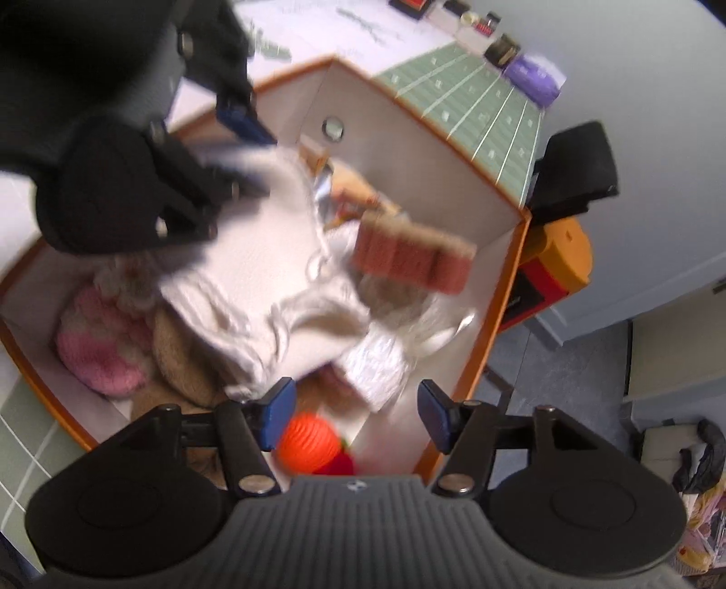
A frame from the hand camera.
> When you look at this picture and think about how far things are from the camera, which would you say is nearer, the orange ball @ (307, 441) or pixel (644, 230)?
the orange ball @ (307, 441)
